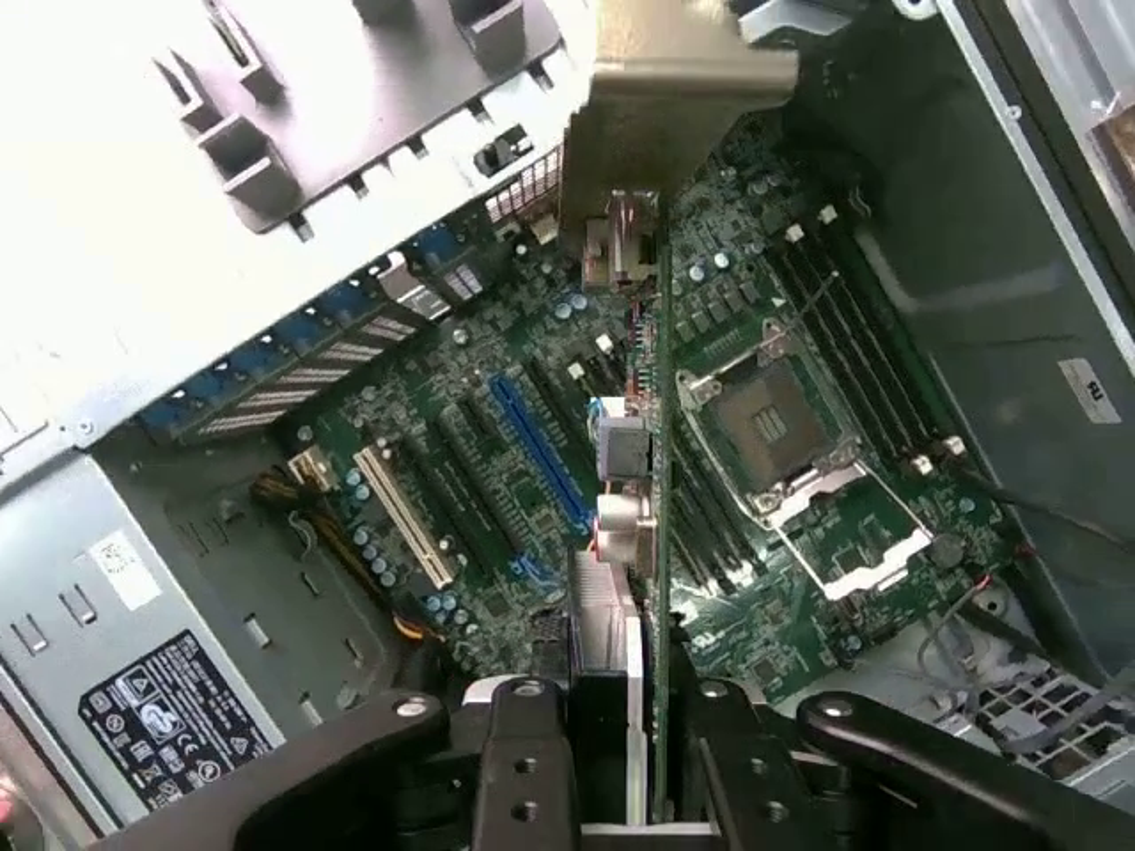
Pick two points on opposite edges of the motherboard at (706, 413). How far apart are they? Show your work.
Physical size ≈ 32.6 cm
Endpoints: (370, 579), (896, 321)
Apparent size = sqrt((896 - 370)^2 + (579 - 321)^2) = 586 px
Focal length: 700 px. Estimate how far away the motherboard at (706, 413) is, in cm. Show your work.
Depth = focal length * physical size / apparent size = 700 * 32.6 / 586 = 38.9 cm
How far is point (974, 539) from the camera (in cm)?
39.8
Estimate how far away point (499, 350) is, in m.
0.383
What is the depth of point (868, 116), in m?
0.314
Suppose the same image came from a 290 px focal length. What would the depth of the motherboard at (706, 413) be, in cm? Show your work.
Depth = focal length * physical size / apparent size = 290 * 32.6 / 586 = 16.1 cm
